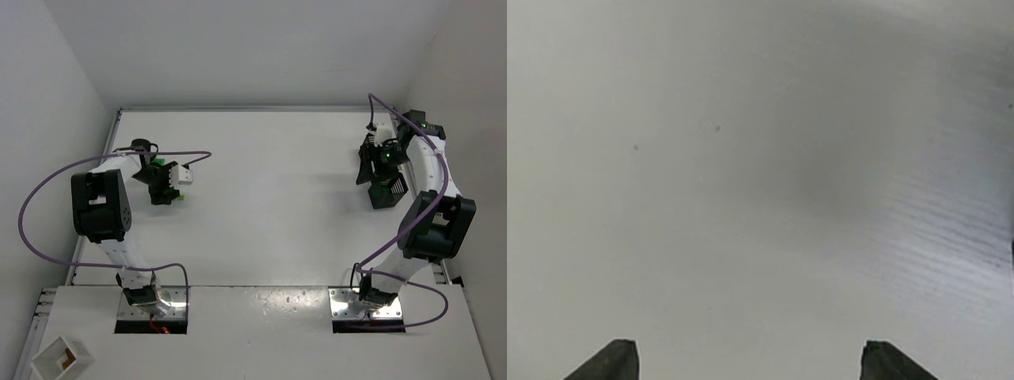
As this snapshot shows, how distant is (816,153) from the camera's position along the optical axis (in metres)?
0.282

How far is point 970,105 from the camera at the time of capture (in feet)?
0.849

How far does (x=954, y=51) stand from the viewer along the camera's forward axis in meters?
0.254

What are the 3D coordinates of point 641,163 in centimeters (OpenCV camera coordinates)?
(-5.4, -1.2, 30.8)

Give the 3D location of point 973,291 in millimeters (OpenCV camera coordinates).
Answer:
(92, 44, 285)

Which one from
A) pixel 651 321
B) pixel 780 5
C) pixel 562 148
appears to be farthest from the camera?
pixel 651 321

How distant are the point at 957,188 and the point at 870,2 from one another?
8.1 centimetres

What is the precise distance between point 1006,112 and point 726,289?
5.82 inches

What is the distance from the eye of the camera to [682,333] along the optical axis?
13.24 inches

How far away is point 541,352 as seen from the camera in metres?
0.368

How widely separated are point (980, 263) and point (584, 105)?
187mm

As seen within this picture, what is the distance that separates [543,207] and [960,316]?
0.206 m

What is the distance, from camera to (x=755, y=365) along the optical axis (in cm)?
33.1

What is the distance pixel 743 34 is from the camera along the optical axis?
0.899 ft

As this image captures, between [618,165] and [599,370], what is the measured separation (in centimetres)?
20.1

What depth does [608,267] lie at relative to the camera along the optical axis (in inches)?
13.16

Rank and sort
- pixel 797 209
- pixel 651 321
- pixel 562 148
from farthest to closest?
1. pixel 651 321
2. pixel 562 148
3. pixel 797 209

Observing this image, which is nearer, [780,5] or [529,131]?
[780,5]

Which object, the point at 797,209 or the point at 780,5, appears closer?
the point at 780,5

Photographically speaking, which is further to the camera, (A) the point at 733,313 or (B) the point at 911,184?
(A) the point at 733,313

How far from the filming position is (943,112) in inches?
10.34

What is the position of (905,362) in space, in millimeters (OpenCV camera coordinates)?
(28, 33, 124)

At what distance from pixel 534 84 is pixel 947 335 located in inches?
8.59
